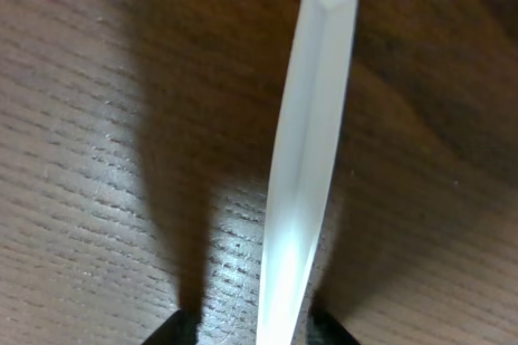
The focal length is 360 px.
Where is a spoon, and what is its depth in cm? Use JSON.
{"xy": [317, 73], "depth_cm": 6.3}
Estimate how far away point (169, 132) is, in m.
0.071
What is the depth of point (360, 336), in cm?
9.7
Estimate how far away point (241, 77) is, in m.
0.065
